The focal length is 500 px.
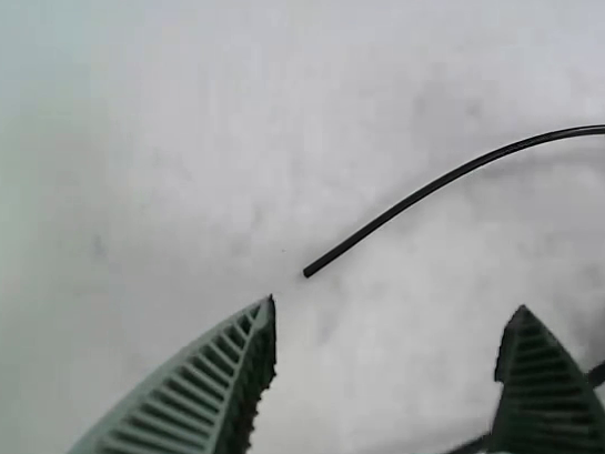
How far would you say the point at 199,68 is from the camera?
7.59 inches

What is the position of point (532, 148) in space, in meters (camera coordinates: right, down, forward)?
(0.081, -0.028, 0.179)

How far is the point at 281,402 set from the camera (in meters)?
0.17

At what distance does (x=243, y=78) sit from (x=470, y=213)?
9.7cm

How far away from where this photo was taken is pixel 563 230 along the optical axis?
0.17 metres

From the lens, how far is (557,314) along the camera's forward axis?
0.17m

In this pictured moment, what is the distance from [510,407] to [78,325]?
144mm

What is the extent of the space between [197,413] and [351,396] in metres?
0.09

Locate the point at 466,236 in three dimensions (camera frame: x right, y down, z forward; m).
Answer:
(0.057, 0.003, 0.176)

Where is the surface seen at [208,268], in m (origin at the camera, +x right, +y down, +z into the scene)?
(-0.034, 0.015, 0.179)

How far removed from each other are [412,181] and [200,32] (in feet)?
0.33

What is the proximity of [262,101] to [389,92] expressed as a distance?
0.05 m

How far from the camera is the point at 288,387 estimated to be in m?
0.17

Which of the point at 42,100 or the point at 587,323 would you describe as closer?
the point at 587,323

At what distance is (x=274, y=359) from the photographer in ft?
0.42

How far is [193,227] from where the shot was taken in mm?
182

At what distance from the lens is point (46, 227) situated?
18.5 cm

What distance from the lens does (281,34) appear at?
19.2 centimetres

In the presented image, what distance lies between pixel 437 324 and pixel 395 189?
0.05 metres
